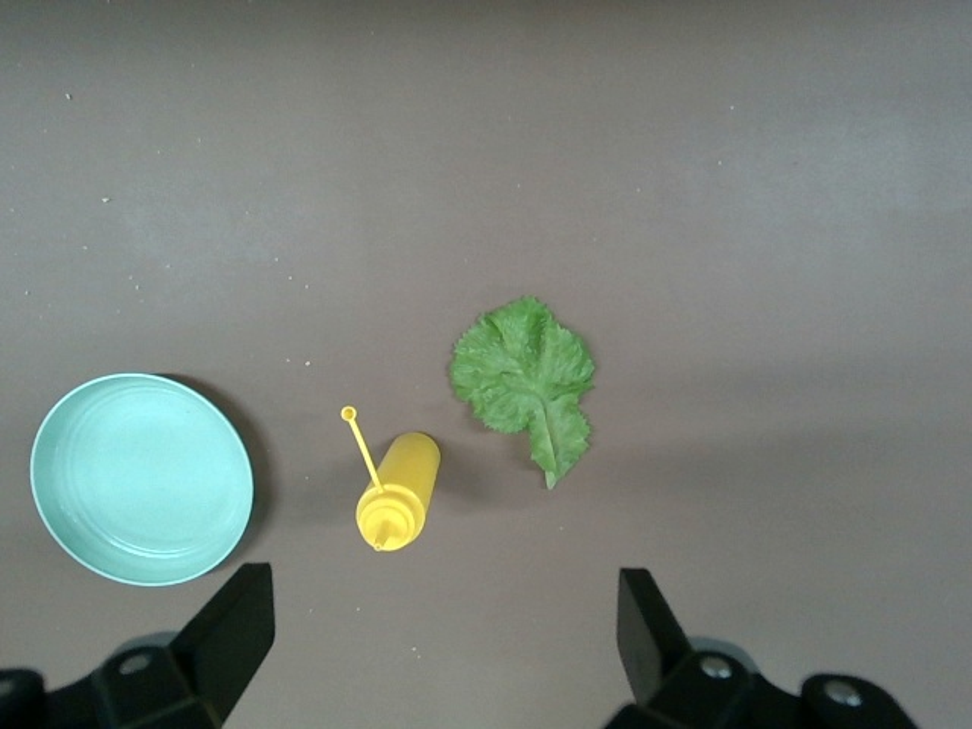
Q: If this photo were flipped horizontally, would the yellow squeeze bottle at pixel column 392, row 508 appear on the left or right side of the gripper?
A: right
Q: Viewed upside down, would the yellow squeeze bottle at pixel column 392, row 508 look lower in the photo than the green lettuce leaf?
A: no
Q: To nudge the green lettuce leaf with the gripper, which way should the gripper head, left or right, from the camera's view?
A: right
